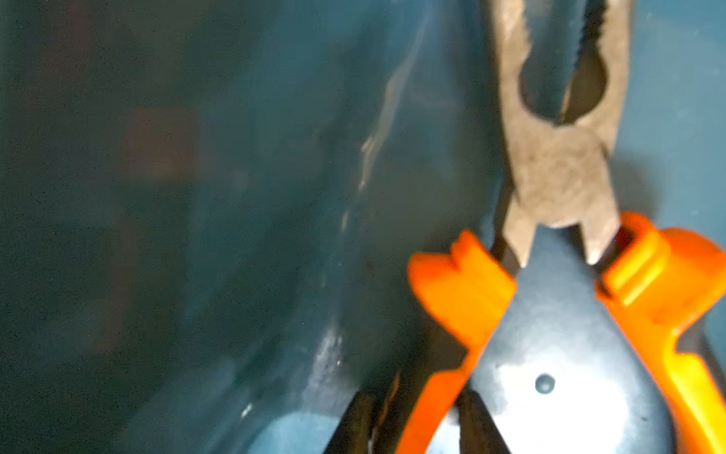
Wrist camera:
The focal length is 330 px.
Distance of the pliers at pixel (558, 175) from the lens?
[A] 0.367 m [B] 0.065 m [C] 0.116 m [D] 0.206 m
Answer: B
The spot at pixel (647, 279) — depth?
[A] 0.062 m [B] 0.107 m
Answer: A
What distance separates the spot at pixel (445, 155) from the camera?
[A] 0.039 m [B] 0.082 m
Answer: B
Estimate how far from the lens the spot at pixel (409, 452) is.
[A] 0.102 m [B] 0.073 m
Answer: B
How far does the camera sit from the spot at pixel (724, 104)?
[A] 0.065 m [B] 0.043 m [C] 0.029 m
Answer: A
